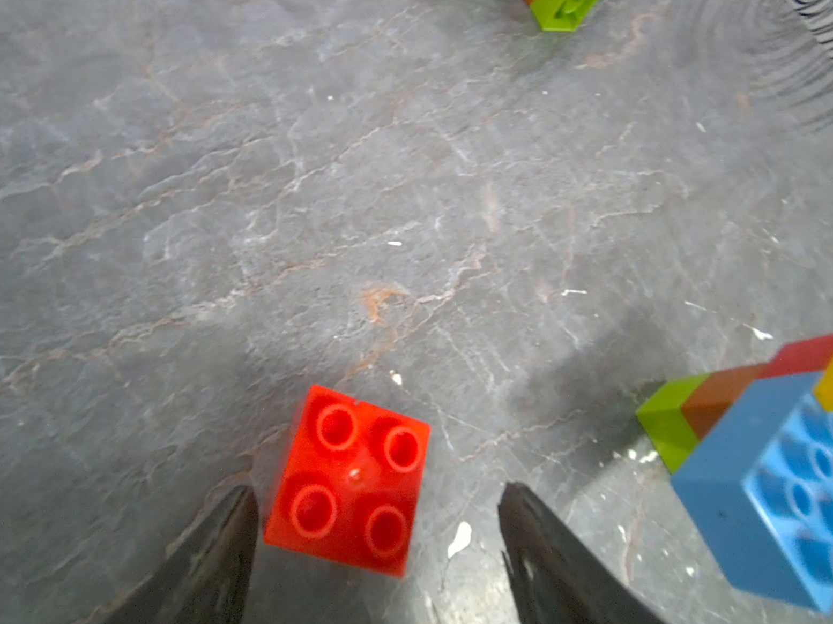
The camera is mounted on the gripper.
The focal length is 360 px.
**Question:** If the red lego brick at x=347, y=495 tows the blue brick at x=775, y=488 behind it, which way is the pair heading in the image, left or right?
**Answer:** Left.

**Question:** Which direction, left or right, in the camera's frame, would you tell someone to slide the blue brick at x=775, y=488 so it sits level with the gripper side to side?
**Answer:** Left.

